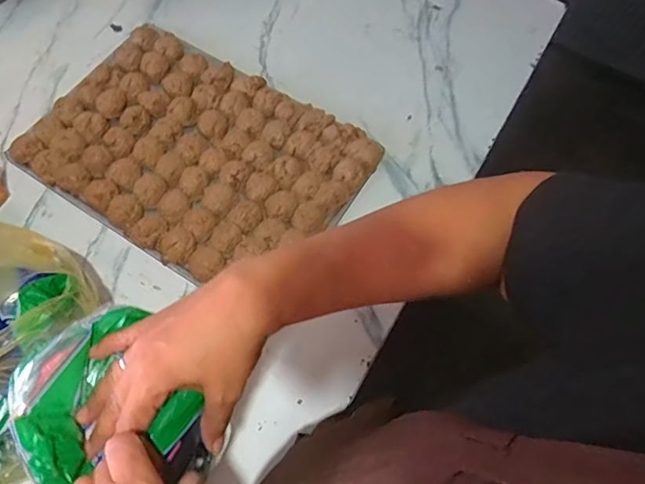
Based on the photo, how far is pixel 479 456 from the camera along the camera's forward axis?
0.235m

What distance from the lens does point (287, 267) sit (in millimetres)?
323

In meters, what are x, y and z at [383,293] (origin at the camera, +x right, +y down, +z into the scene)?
(0.039, 0.035, 0.346)

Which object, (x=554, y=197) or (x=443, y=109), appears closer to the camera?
(x=554, y=197)

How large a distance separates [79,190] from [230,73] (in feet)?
0.946

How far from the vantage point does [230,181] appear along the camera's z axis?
0.666 m

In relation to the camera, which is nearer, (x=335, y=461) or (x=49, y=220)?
(x=335, y=461)

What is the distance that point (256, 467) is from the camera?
1.782ft

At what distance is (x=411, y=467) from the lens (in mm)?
252

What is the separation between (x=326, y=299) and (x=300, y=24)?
669 mm

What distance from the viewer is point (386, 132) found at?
30.63 inches

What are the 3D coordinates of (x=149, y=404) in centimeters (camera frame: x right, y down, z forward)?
(-10.8, 10.1, 29.9)

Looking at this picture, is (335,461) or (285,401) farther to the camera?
(285,401)

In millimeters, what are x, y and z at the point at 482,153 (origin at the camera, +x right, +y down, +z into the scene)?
(227, -128, 773)

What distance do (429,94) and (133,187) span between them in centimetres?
47.4

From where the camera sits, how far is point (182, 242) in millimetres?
626

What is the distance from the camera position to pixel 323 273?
12.97 inches

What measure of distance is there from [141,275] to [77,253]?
94mm

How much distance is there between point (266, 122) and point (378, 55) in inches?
9.92

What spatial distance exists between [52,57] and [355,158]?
1.697 ft

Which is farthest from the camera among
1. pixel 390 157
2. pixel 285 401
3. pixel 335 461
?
pixel 390 157

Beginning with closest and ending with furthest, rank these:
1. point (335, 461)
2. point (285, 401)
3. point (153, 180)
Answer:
point (335, 461), point (285, 401), point (153, 180)

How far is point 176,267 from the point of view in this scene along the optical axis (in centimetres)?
62.3
